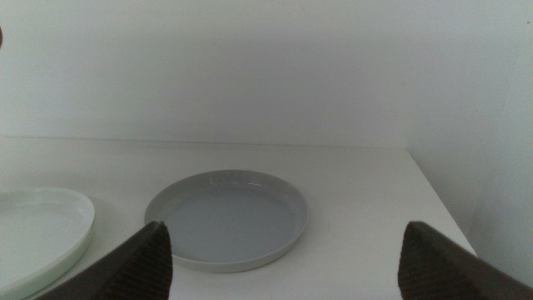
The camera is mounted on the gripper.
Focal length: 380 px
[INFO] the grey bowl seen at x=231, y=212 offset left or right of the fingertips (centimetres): 4.8 left
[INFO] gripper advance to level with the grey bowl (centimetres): 30.7
